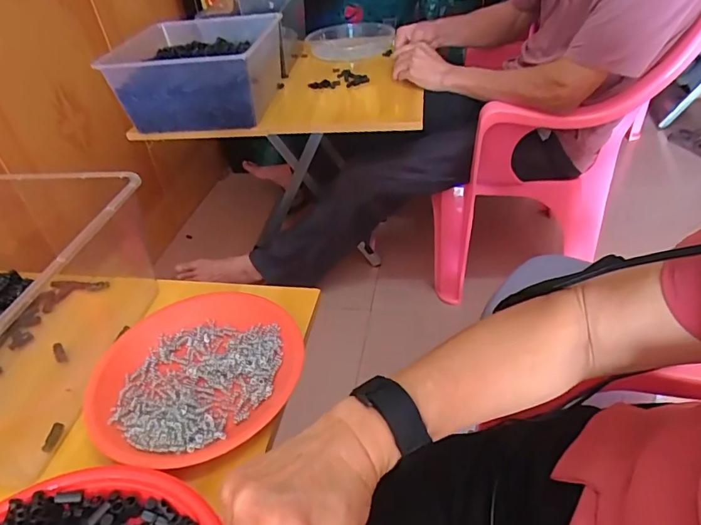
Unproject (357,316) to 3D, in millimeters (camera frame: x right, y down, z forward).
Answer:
(17, 137, 1217)

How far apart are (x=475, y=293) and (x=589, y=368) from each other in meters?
0.889

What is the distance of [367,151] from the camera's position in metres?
1.074

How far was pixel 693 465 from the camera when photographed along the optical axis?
0.941 feet

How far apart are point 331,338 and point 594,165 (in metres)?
0.730

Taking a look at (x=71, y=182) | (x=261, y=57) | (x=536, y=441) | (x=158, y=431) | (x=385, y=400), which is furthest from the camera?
(x=261, y=57)

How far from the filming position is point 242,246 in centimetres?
164.6

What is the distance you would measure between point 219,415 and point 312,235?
794 millimetres

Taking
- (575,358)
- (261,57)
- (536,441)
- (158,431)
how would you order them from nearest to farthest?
1. (575,358)
2. (158,431)
3. (536,441)
4. (261,57)

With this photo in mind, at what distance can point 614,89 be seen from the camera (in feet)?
2.994

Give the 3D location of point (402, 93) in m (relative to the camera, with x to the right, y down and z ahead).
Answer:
(0.113, -0.366, 1.032)

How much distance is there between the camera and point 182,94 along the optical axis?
2.876 ft

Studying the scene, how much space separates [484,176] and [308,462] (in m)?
0.867

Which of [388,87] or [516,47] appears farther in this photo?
[516,47]

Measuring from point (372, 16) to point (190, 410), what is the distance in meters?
1.668

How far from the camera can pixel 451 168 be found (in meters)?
1.005

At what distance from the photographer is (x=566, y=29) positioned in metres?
0.960

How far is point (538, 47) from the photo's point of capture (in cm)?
103.7

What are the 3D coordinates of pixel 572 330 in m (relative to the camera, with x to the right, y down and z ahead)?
(0.156, 0.048, 0.334)

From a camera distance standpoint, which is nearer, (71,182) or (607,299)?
(607,299)

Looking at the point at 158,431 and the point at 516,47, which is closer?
the point at 158,431

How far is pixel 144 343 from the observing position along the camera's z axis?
0.492 m

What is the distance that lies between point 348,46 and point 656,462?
1159 millimetres
